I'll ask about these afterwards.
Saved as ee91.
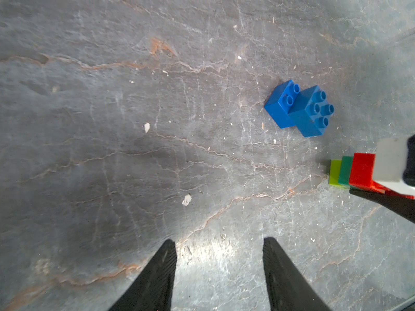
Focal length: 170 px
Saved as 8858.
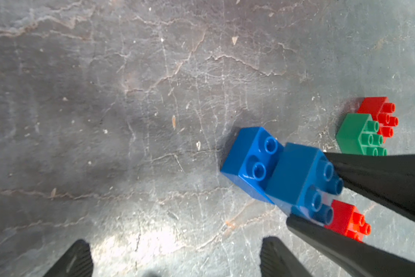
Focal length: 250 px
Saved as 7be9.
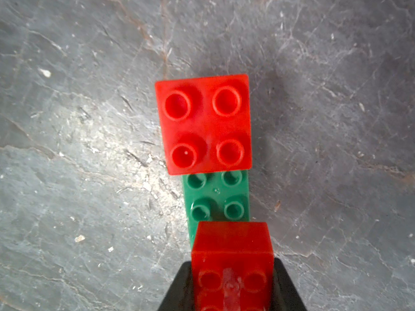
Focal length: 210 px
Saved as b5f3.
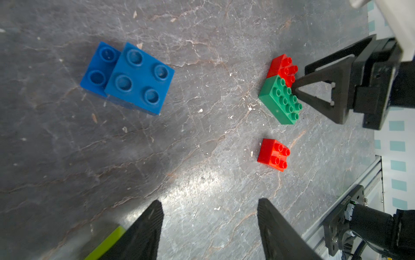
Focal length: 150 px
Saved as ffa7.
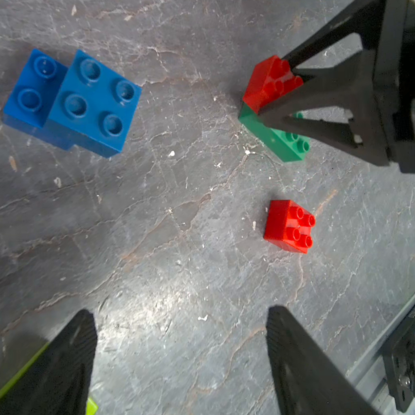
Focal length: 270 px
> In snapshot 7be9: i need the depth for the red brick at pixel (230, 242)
87 mm
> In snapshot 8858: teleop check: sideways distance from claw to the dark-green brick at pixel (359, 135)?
right 163 mm
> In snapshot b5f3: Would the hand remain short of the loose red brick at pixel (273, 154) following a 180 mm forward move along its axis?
nope
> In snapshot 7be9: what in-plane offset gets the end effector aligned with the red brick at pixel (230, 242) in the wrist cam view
left 0 mm and up 21 mm
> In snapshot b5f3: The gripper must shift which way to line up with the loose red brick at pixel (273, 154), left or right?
right
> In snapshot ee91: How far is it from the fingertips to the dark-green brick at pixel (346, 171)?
186 mm
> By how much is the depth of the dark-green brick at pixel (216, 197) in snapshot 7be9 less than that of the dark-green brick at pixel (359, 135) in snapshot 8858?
118 mm
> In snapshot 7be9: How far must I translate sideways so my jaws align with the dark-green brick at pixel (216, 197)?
left 7 mm
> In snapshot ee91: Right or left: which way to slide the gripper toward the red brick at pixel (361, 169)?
right
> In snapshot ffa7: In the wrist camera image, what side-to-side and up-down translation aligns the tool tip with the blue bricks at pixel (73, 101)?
left 42 mm and up 63 mm
